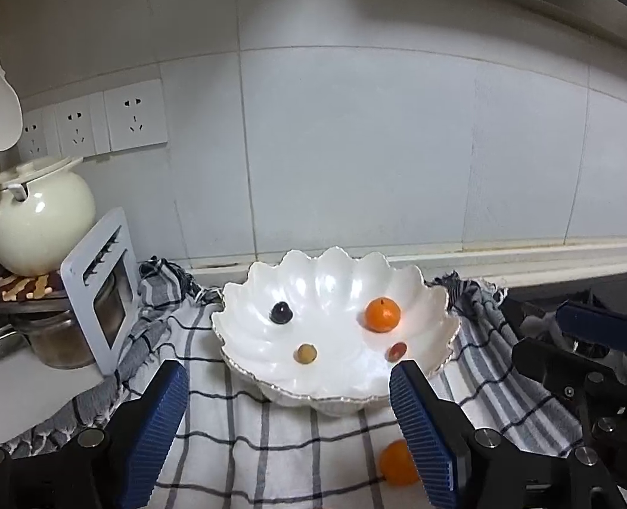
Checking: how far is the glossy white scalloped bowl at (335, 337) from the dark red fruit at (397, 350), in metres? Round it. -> 0.09 metres
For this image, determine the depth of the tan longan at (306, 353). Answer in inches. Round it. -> Somewhere near 16 inches.
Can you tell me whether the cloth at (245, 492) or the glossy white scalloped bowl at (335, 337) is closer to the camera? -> Closer: the cloth
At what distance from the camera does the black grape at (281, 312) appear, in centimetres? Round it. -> Approximately 47 centimetres.
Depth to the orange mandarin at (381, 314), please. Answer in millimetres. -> Its depth is about 454 millimetres.
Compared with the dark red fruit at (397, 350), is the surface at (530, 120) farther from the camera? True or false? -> True.
